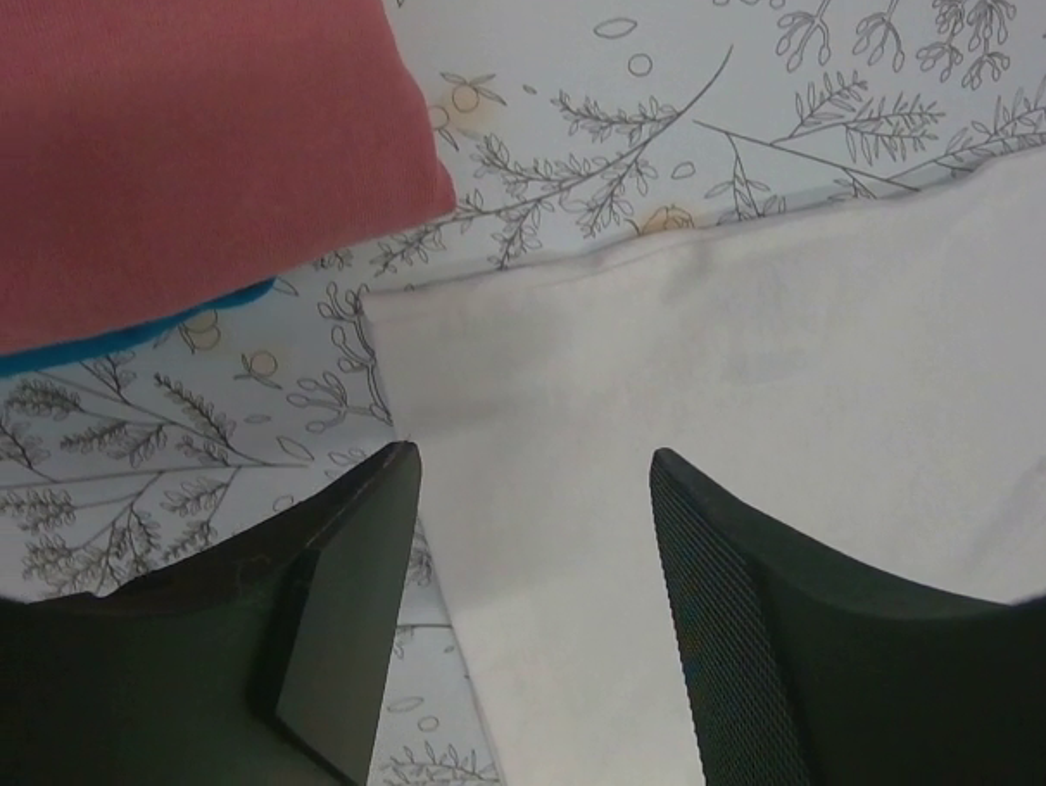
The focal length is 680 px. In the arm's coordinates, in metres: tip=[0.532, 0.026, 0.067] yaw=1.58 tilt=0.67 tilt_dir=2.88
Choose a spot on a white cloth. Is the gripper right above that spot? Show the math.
White cloth: at (881, 367)
Going straight down, the gripper lands at: (496, 399)
Gap right in the image ≈ 0.125 m
Gap up in the image ≈ 0.005 m
Image right, in the arm's axes = (cos(yaw), sin(yaw)) = (cos(1.58), sin(1.58)) = (-0.009, 1.000)
Image up, in the arm's axes = (-sin(yaw), cos(yaw)) = (-1.000, -0.009)
Move = gap right · image right + gap up · image up = 0.125 · (-0.009, 1.000) + 0.005 · (-1.000, -0.009) = (-0.006, 0.125) m
Goal = tip + move = (0.532, 0.026) + (-0.006, 0.125) = (0.526, 0.151) m
Length of the move = √((-0.006)² + 0.125²) = 0.125 m
Lined up (within 0.02 m)? 0.125 ≥ 0.02, so no
